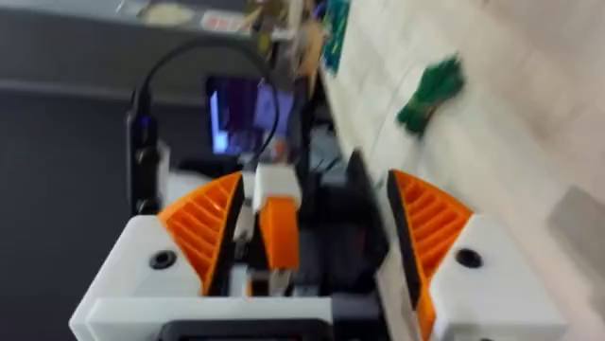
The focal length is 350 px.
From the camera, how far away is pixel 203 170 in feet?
1.356

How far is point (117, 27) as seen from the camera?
3.304m

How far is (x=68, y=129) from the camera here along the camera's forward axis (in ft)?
9.439

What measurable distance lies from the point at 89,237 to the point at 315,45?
186.1cm

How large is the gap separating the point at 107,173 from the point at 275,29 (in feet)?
5.645

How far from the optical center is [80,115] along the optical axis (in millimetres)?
3051

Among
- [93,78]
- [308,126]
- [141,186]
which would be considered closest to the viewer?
[141,186]

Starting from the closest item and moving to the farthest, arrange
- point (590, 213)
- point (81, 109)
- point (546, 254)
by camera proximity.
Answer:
point (590, 213) → point (546, 254) → point (81, 109)

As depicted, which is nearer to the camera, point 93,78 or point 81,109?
point 81,109

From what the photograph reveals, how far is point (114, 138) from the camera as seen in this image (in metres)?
2.939

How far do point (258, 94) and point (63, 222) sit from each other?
1523mm

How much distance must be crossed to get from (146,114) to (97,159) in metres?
2.764

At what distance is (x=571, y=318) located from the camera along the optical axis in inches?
7.91

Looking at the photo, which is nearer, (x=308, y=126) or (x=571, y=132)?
(x=571, y=132)

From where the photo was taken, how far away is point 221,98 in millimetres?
2182

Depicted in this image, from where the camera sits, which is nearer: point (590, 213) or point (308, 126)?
point (590, 213)

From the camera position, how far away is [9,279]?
1938 mm

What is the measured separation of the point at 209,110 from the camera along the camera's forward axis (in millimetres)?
2223

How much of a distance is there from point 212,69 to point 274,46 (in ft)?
3.776

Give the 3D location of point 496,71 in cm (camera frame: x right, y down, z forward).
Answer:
(15.1, -7.5, 27.4)

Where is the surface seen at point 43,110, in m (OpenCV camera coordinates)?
(-2.257, -0.474, 2.965)

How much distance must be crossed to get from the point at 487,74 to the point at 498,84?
18 mm

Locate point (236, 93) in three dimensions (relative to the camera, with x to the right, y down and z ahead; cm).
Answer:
(-43.7, -45.2, 216.7)
